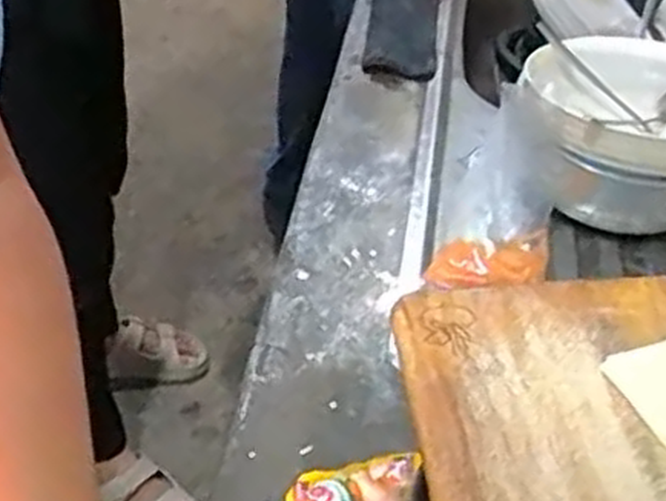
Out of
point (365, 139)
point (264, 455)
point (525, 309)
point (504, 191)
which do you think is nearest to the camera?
point (525, 309)

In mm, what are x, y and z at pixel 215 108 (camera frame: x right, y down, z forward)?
(-289, -353, 2230)

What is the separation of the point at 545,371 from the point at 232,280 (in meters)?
1.52

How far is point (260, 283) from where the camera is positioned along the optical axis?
6.197 ft

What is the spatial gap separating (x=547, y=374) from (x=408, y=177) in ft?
1.30

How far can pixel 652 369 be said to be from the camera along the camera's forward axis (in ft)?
1.27

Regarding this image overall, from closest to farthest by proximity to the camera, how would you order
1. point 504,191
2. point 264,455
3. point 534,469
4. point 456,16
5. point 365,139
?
point 534,469, point 264,455, point 504,191, point 365,139, point 456,16

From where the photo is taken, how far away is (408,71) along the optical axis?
36.07 inches

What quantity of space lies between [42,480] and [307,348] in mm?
329

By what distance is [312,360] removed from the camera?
605 millimetres

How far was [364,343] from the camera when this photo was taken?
620 millimetres

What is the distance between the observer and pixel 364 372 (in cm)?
60.2

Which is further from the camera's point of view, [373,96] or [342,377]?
[373,96]

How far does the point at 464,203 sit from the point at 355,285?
139 millimetres

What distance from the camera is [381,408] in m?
0.57

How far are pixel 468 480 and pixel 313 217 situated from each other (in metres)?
0.40

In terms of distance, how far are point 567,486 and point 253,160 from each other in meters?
1.82

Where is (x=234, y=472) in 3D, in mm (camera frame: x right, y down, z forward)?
(-59, 133, 537)

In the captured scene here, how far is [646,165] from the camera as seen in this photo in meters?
0.64

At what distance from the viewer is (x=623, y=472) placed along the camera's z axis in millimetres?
351

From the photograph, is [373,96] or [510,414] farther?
[373,96]

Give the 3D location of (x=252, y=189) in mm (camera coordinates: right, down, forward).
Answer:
(-184, -139, 2066)
